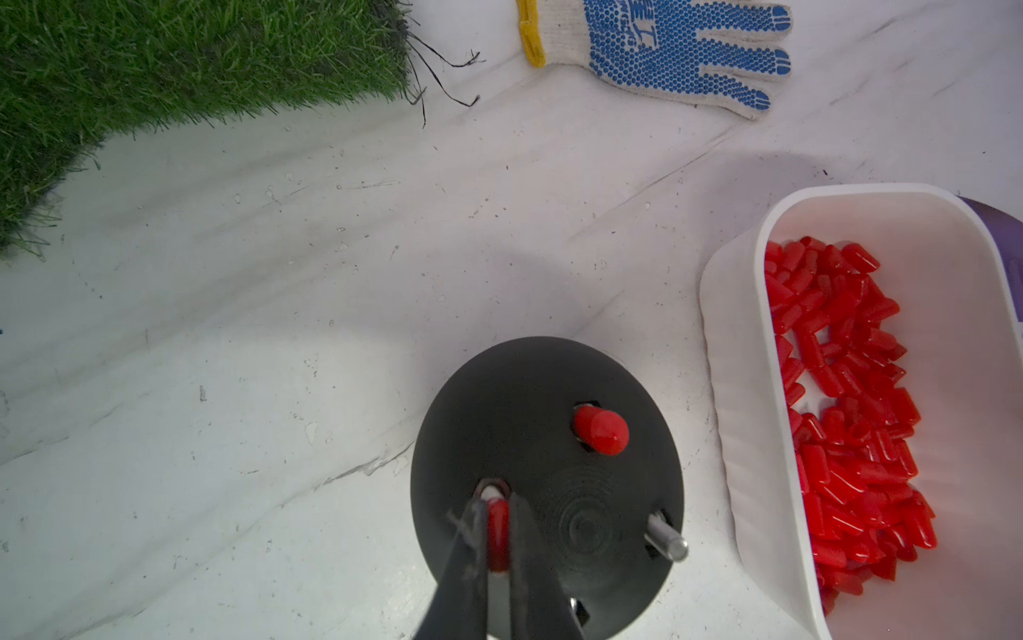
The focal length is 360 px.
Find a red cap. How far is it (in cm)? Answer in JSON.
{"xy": [602, 430], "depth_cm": 10.7}
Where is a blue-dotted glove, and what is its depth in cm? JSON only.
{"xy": [676, 49], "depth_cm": 27.4}
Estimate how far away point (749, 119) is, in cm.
27.9
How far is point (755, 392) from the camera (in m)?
0.196
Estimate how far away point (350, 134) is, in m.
0.238
